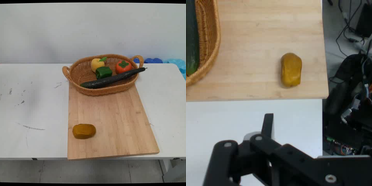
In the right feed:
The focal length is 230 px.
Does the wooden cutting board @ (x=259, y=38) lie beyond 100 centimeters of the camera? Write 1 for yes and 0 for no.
0

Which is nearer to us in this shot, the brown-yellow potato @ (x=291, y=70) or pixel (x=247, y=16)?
The brown-yellow potato @ (x=291, y=70) is closer to the camera.

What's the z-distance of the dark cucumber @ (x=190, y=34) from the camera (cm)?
61.5 centimeters or so.

